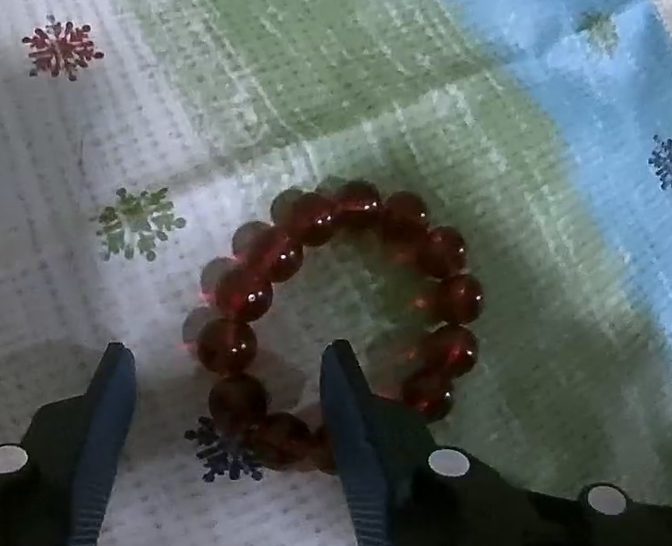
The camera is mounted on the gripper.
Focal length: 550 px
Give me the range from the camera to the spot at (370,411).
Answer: Maybe 0.099 metres.
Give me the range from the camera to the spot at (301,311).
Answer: Maybe 0.134 metres.
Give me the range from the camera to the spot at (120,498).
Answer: Maybe 0.110 metres.
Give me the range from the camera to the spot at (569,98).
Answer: Maybe 0.181 metres.
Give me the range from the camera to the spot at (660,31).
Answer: Maybe 0.203 metres.
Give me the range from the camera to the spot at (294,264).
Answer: Maybe 0.134 metres.
